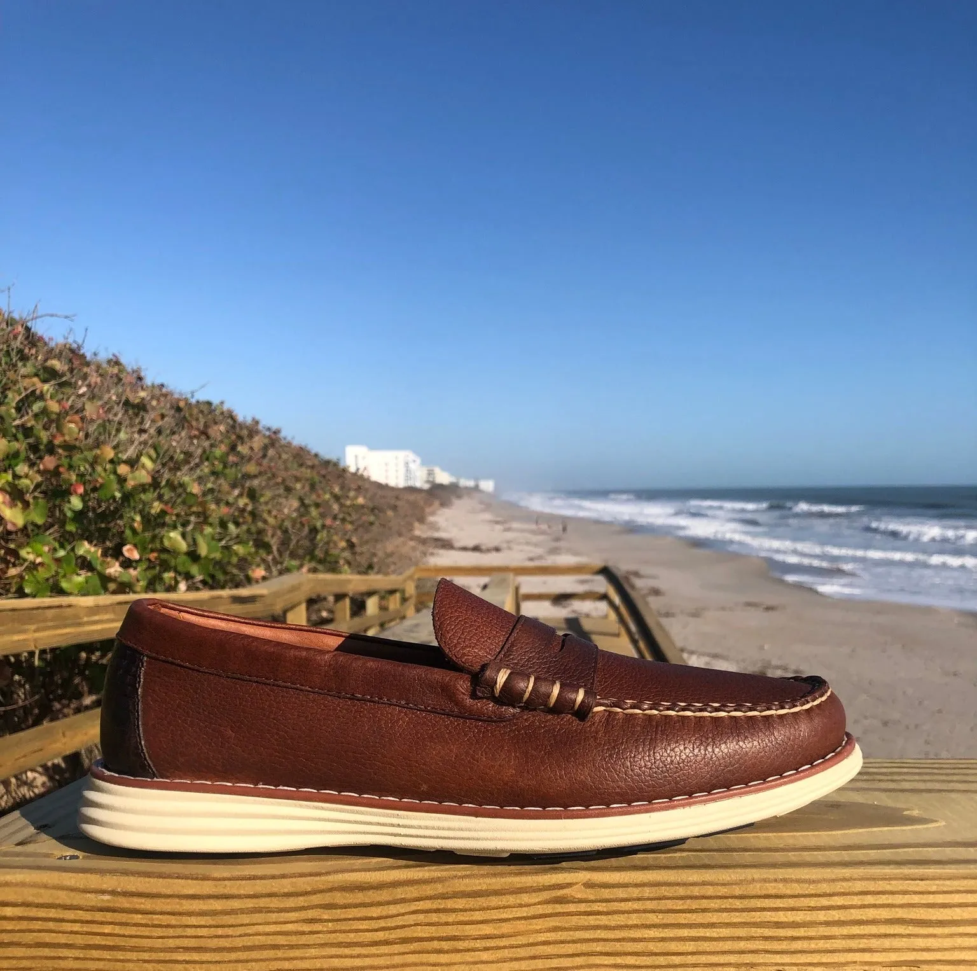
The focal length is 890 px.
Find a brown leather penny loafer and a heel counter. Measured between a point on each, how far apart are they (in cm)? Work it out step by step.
Brown leather penny loafer: pixel (437, 739), depth ≈ 33.0 cm
Heel counter: pixel (124, 715), depth ≈ 35.3 cm
Gap in the image plane ≈ 12.5 cm
Depth gap = 35.3 - 33.0 = 2.3 cm
Total distance = √(gap in the image plane² + depth gap²) = √(12.5² + 2.3²) = 12.7 cm
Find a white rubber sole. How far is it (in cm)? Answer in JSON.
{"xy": [412, 826], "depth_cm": 33.4}
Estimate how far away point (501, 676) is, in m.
0.33
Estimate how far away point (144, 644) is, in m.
0.35
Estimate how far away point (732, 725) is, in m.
0.34
